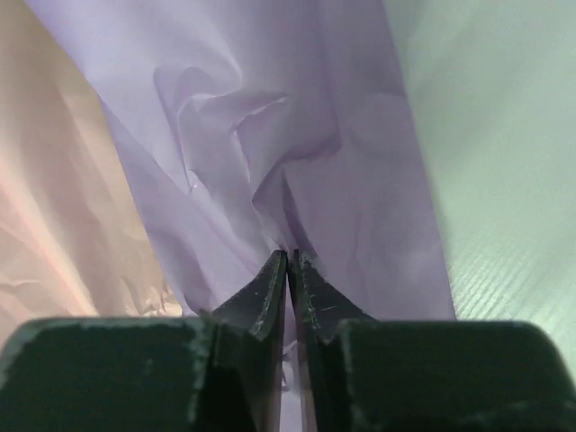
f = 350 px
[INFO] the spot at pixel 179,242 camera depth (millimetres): 195
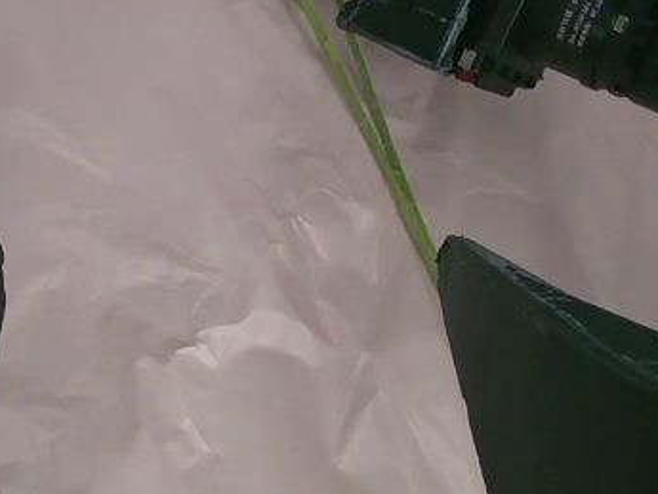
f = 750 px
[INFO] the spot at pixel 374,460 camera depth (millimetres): 382
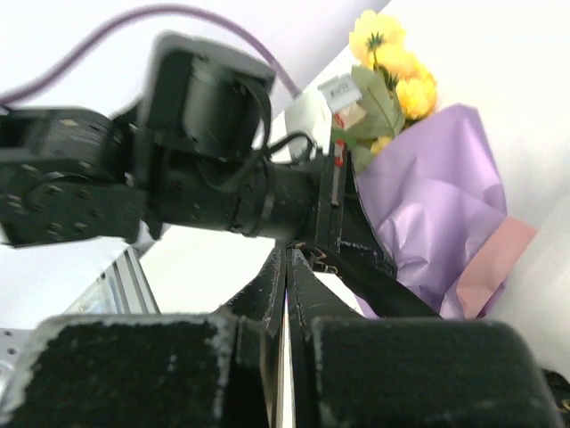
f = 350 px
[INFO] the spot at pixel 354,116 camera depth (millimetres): 334
